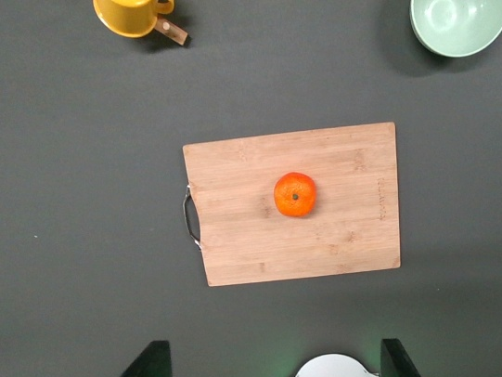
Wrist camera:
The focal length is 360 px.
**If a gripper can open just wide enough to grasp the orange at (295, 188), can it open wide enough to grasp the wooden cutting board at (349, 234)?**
no

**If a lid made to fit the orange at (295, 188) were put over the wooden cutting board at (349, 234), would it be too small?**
yes

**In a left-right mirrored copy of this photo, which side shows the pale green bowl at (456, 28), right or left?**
left

